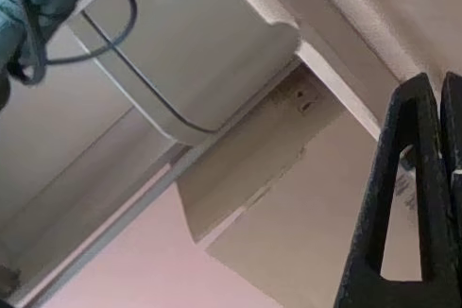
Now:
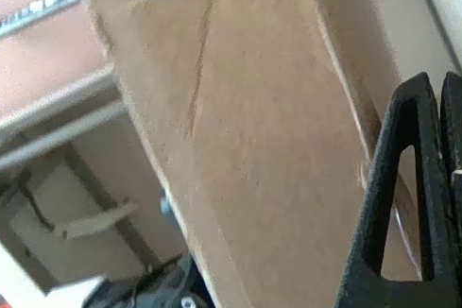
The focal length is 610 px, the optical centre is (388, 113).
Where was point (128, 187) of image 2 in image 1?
out of view
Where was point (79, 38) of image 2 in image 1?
out of view
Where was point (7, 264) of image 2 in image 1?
out of view
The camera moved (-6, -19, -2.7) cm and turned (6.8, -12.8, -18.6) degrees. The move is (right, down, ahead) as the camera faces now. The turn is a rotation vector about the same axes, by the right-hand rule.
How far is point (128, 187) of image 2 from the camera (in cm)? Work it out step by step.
Match in image 1: out of view, so can't triangulate
Depth by eye ~ 119.4 cm
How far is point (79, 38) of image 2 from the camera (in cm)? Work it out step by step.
Match in image 1: out of view, so can't triangulate
Depth by eye ~ 107.0 cm
